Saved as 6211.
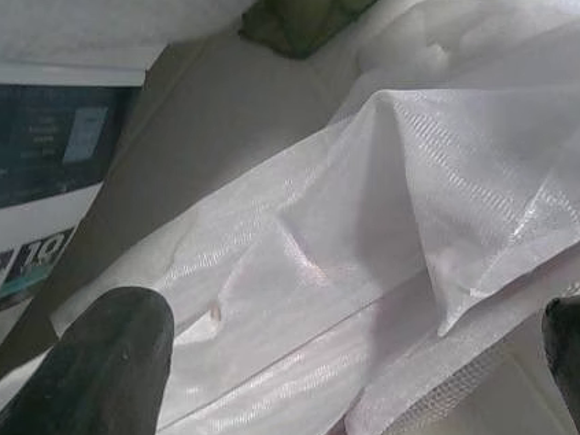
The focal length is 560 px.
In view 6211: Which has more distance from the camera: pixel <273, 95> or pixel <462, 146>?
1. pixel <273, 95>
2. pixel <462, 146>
1
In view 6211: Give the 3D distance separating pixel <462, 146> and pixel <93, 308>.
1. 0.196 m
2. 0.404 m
1
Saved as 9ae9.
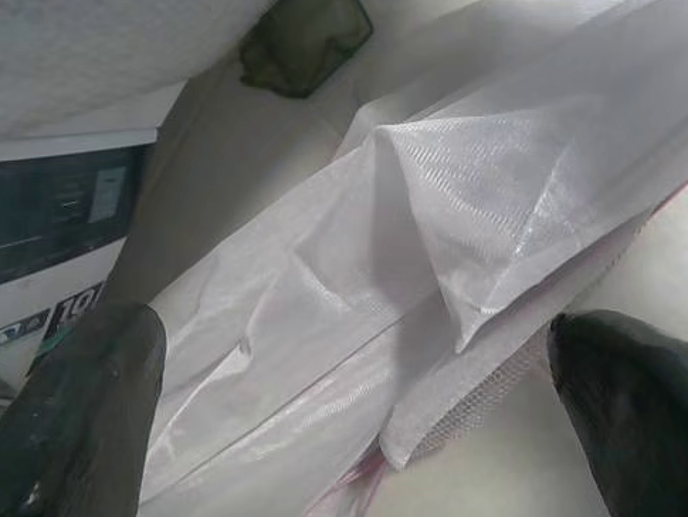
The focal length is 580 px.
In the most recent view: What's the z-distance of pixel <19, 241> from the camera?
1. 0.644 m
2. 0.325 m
2
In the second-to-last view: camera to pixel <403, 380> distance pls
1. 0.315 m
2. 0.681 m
1
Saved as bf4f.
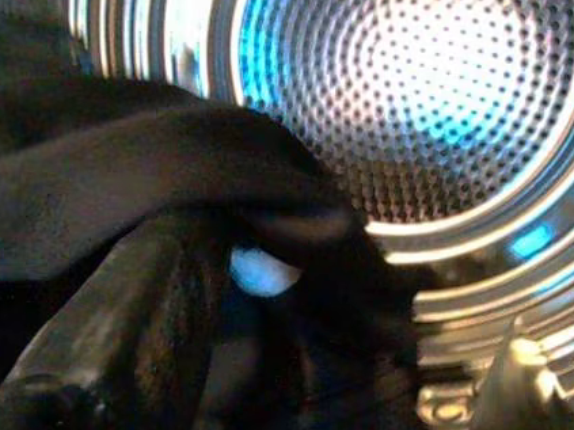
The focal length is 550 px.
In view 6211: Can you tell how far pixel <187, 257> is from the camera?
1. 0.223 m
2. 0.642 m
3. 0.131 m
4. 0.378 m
4
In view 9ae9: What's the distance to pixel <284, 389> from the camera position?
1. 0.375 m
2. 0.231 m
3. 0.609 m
1
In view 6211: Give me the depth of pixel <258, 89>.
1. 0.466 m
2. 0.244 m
1
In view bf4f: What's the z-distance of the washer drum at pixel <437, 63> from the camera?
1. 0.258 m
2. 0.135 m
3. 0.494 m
3
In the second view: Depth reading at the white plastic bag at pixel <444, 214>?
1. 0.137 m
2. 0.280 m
2
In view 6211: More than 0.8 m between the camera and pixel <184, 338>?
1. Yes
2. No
2
